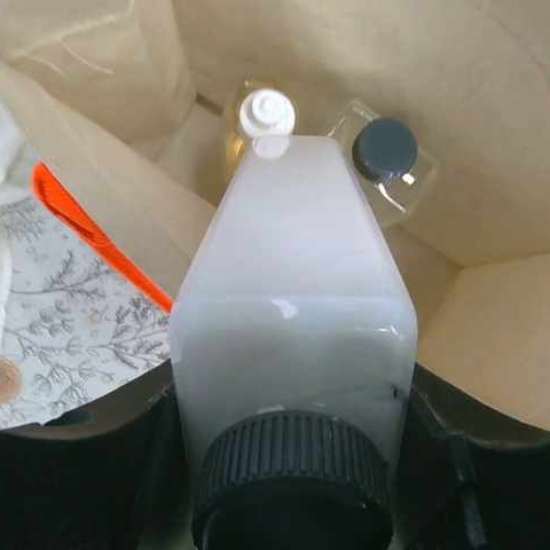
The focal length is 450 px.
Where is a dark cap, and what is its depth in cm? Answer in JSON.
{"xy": [385, 155], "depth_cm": 24.6}
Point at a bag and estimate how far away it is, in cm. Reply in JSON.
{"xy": [528, 332], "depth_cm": 27.9}
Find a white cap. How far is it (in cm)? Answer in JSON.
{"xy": [258, 115], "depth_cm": 23.3}
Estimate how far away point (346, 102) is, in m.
0.32
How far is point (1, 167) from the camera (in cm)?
35.9
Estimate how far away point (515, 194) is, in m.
0.29
